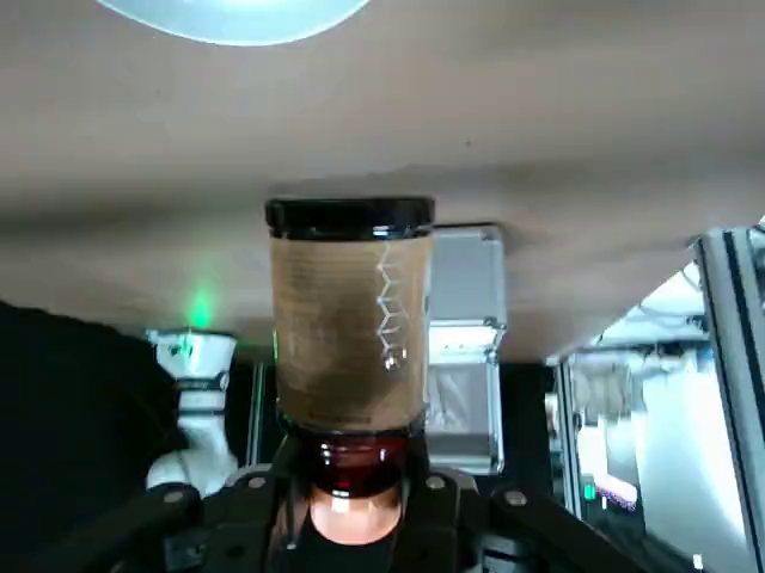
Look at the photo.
- grip width for the iodophor @ (347, 322) (centimeters): 3.8
